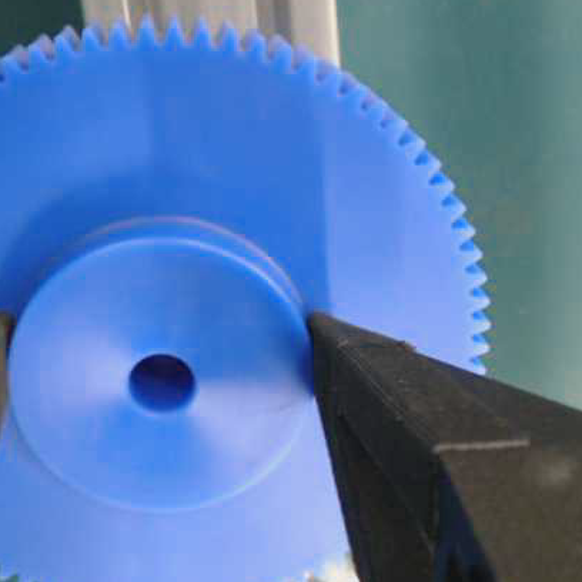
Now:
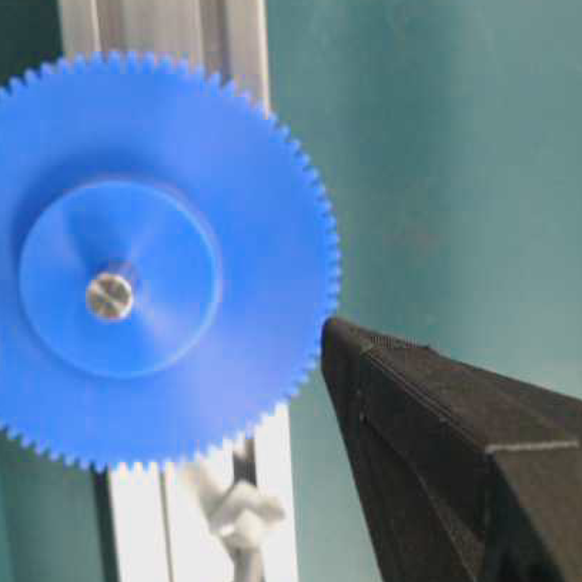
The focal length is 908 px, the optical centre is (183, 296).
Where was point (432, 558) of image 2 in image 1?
on the gripper
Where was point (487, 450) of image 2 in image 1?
on the gripper
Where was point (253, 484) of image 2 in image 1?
hidden
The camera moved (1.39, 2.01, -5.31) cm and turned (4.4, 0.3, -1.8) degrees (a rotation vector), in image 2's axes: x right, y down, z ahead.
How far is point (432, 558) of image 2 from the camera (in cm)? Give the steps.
In image 1: it moves with the camera, so can't triangulate
Depth ≈ 12.6 cm
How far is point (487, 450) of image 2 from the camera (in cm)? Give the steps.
In image 1: it moves with the camera, so can't triangulate
Depth ≈ 9.6 cm
